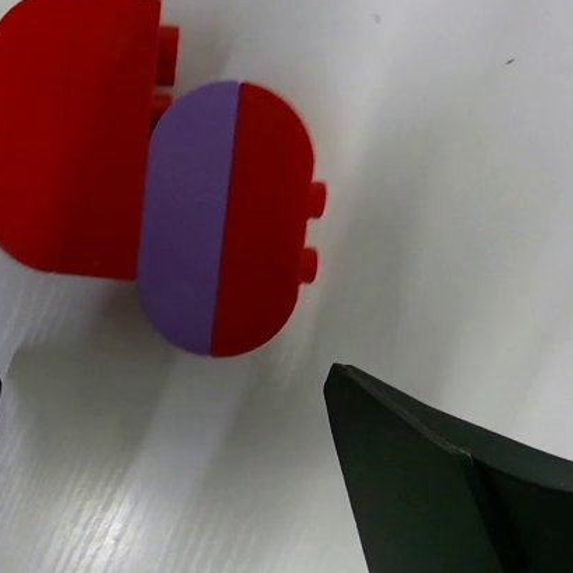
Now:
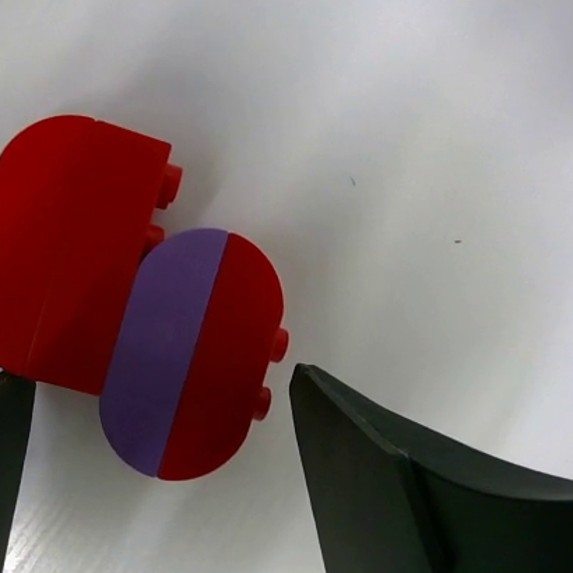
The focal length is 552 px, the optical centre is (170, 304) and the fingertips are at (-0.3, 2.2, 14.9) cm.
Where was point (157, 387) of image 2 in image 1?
[193, 262]
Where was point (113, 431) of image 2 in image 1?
[156, 315]
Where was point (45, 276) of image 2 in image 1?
[55, 164]
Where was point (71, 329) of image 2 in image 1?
[93, 215]
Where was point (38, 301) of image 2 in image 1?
[53, 191]
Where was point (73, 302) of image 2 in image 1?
[89, 187]
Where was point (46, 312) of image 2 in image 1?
[64, 202]
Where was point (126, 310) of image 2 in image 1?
[145, 187]
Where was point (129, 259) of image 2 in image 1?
[138, 132]
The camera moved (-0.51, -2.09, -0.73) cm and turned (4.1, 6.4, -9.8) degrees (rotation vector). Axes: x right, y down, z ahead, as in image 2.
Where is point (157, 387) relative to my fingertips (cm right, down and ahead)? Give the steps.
Same point in image 1: (193, 262)
Lens distortion: small
Without the rotation = (193, 262) rotated by (-4.1, -6.4, 9.8) degrees = (135, 301)
Parallax in y = 301 - 387 = -86 px
Pixels from centre = 301 - 304 = -3 px
Depth = (focal length * move down - pixels from centre * move ahead) / parallax = (552 * (-2.09) - (-3) * (-0.73)) / (-86) = (-1153.68 - 2.19) / (-86) = -1155.87 / (-86) = 13.4 cm
Right of the camera = (x - centre x) * depth / focal length = (157 - 170) * 13.4 / 552 = -0.3 cm
Down from the camera = (y - centre y) * depth / focal length = (387 - 304) * 13.4 / 552 = 2.0 cm
Offset = (right, down, depth) - fingertips = (-0.3, 2.0, 13.4) - (-0.3, 2.2, 14.9) = (0.0, -0.2, -1.5) cm
Would the fingertips close on that exact spot? maybe
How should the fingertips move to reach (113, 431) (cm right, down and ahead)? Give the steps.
Same point in image 1: (156, 315)
Lens distortion: small
Without the rotation = (156, 315) rotated by (-4.1, -6.4, 9.8) degrees = (89, 347)
Parallax in y = 347 - 431 = -84 px
Pixels from centre = 347 - 304 = 43 px
Depth = (focal length * move down - pixels from centre * move ahead) / parallax = (552 * (-2.09) - 43 * (-0.73)) / (-84) = (-1153.68 - (-31.39)) / (-84) = -1122.29 / (-84) = 13.4 cm
Right of the camera = (x - centre x) * depth / focal length = (113 - 170) * 13.4 / 552 = -1.4 cm
Down from the camera = (y - centre y) * depth / focal length = (431 - 304) * 13.4 / 552 = 3.1 cm
Offset = (right, down, depth) - fingertips = (-1.4, 3.1, 13.4) - (-0.3, 2.2, 14.9) = (-1.1, 0.9, -1.5) cm
Would the fingertips close on that exact spot? yes
